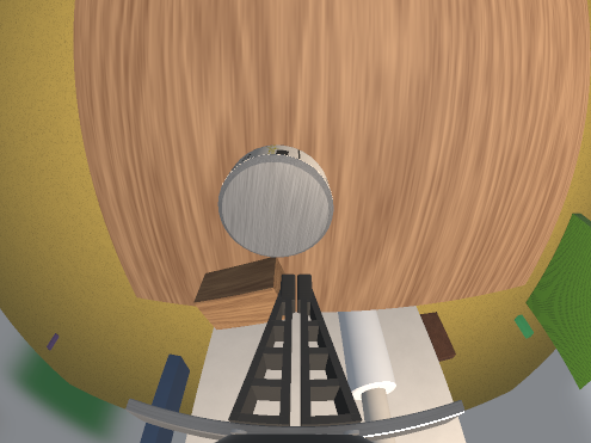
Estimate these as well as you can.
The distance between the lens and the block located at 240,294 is 0.211 metres.
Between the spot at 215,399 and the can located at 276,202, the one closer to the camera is the can located at 276,202.
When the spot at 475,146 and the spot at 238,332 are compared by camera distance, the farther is the spot at 238,332.
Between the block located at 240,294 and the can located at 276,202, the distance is 0.090 metres.
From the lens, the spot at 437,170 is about 0.200 metres away.
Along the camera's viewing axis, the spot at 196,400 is 0.461 metres out.
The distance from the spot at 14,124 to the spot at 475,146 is 1.789 metres.
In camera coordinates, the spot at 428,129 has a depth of 0.182 metres.
